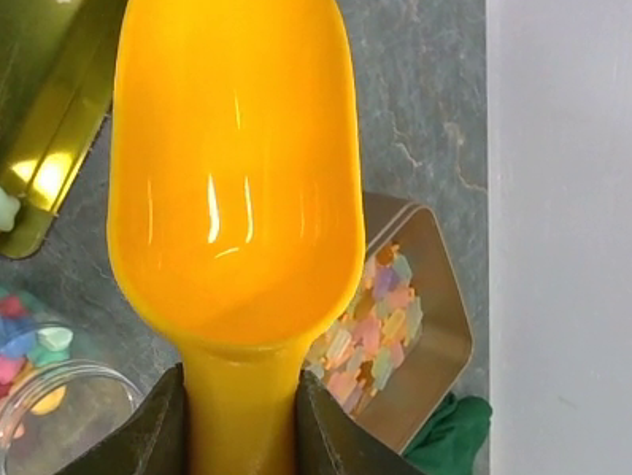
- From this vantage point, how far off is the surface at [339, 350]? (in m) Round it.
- approximately 0.51 meters
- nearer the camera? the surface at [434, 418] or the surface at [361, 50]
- the surface at [361, 50]
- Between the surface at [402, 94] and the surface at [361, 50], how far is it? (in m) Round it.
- approximately 0.06 meters
